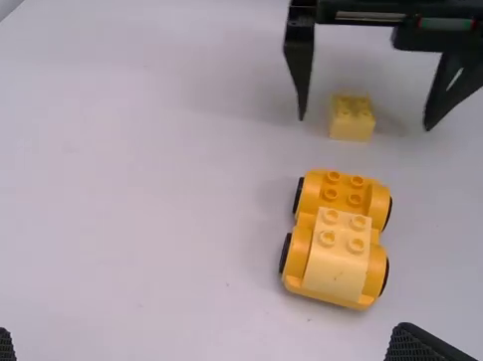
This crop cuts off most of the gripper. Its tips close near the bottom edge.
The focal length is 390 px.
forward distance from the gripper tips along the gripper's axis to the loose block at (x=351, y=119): 23.8 cm.
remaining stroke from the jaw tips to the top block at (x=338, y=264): 11.0 cm.
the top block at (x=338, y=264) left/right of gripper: Right.
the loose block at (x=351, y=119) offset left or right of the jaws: 12.0 cm right.
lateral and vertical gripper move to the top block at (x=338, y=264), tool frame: 7.6 cm right / 5.1 cm down.
